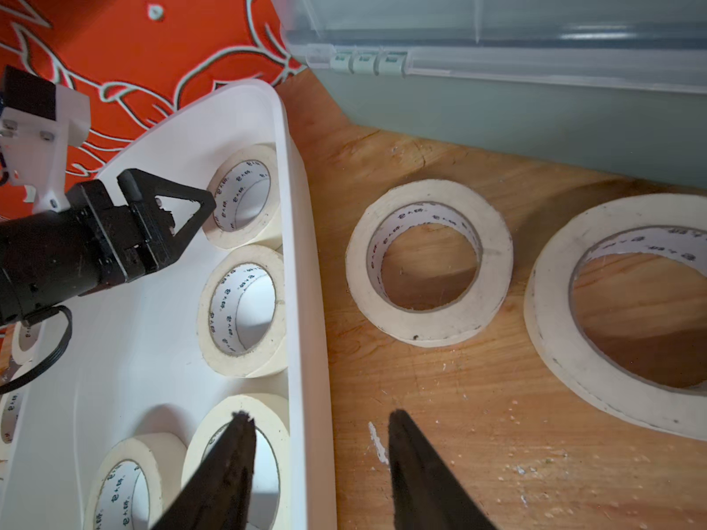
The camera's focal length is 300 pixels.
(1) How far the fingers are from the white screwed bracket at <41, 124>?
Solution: 28.8 cm
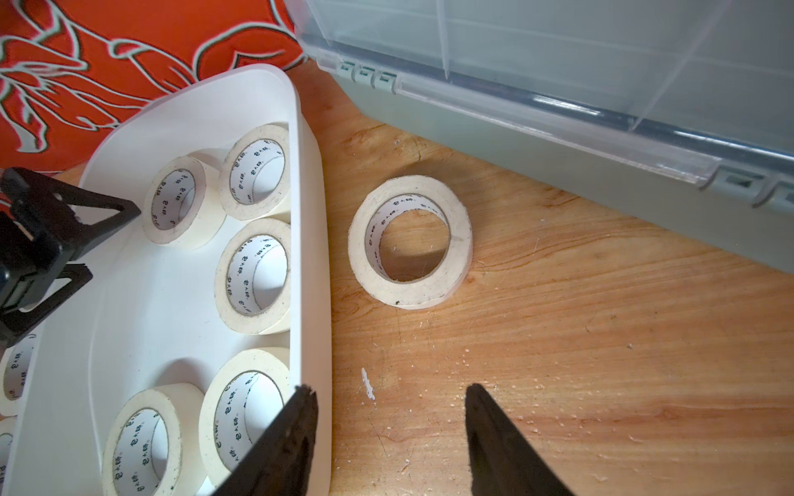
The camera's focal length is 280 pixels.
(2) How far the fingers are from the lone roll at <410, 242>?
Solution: 20.4 cm
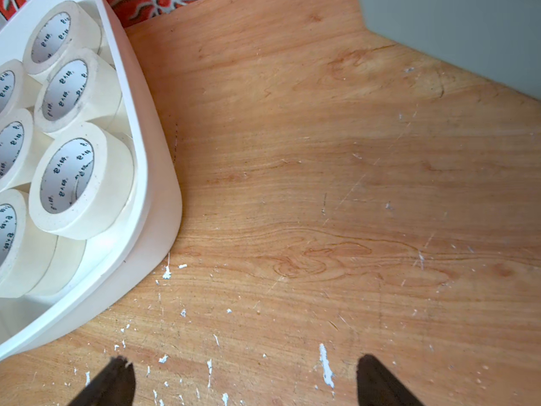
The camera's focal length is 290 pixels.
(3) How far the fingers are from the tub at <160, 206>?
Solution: 17.5 cm
